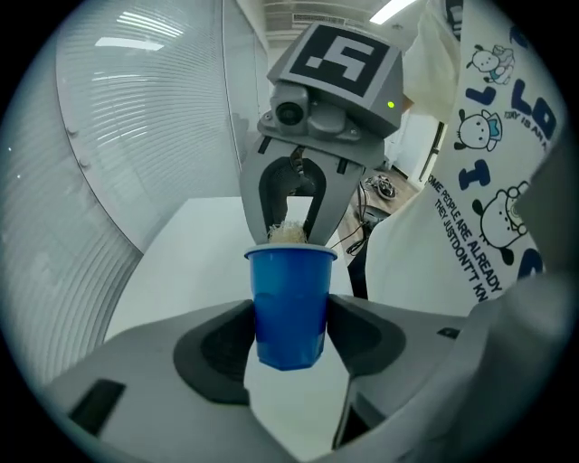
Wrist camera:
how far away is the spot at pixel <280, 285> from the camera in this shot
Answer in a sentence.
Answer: The range from the camera to the spot at pixel <280, 285> is 74 mm.
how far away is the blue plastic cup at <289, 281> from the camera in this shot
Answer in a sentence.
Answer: The range from the camera to the blue plastic cup at <289, 281> is 74 mm.
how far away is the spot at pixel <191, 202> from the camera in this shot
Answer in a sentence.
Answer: The range from the camera to the spot at pixel <191, 202> is 498 mm.
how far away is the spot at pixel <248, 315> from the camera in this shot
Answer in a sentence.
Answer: The range from the camera to the spot at pixel <248, 315> is 73 mm.
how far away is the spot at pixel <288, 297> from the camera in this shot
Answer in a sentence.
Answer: The range from the camera to the spot at pixel <288, 297> is 73 mm.
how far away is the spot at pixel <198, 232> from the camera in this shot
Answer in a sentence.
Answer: The range from the camera to the spot at pixel <198, 232> is 375 mm.
